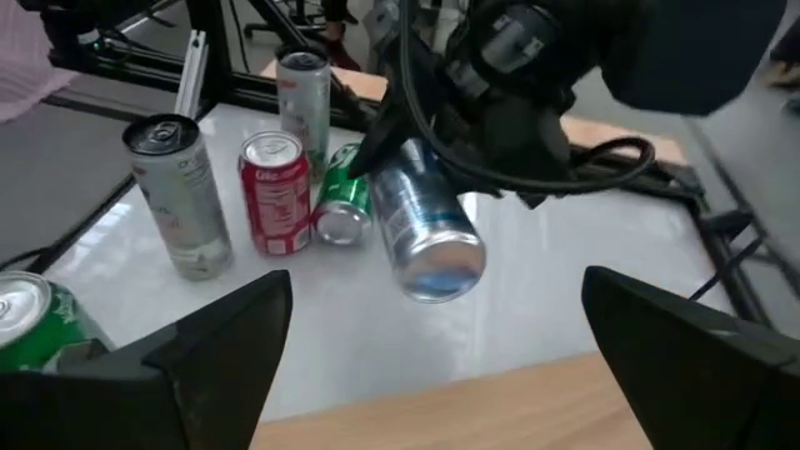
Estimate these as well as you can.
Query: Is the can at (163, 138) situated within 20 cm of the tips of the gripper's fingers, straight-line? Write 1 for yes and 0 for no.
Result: 0
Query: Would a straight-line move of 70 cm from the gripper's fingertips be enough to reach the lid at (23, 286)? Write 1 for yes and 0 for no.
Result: 1
